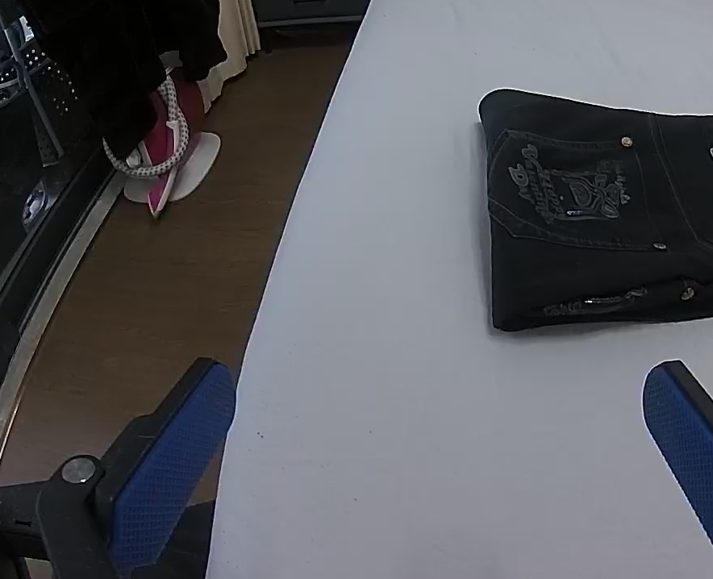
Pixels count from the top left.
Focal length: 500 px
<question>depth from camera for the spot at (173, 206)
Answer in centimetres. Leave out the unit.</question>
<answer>130.4</answer>
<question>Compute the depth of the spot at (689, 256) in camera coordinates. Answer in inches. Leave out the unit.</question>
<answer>12.0</answer>
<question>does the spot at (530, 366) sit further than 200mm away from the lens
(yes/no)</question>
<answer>yes</answer>
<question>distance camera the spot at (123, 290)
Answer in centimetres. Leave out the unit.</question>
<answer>115.1</answer>
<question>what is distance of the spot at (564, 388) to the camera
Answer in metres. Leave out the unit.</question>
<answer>0.289</answer>
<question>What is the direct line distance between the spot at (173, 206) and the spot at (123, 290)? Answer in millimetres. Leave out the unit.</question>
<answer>283</answer>
